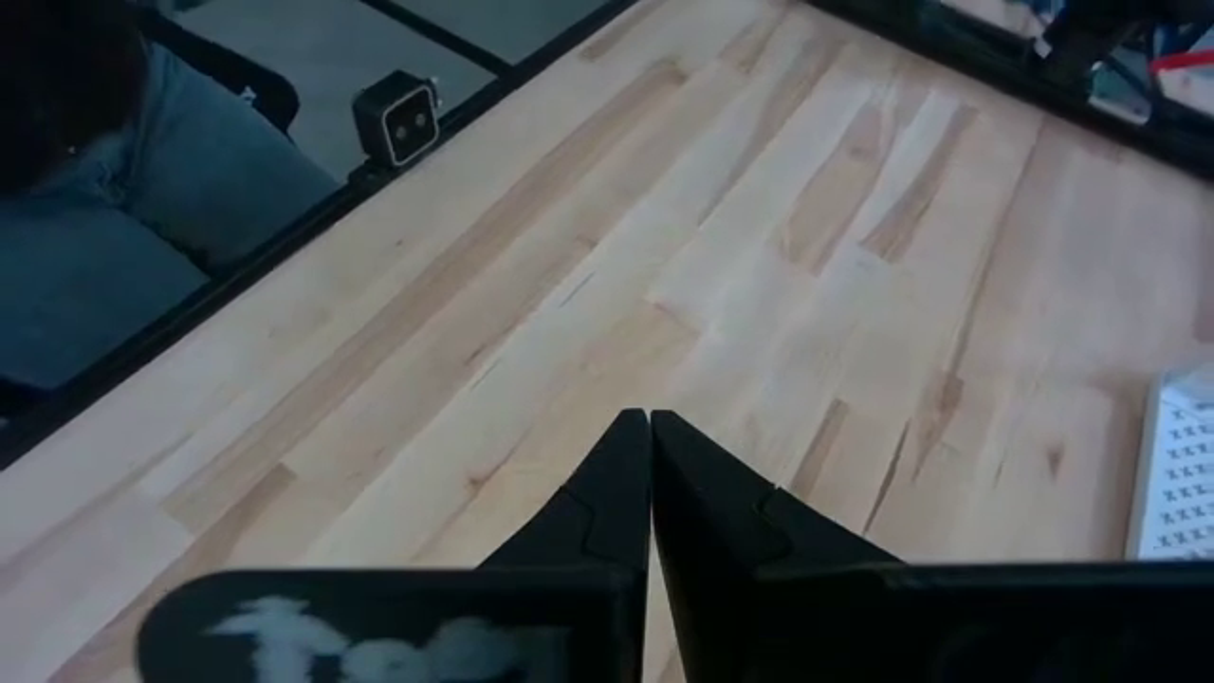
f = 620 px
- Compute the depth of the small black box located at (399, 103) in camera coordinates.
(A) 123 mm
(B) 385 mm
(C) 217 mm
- B
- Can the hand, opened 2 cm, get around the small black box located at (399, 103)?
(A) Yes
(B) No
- B
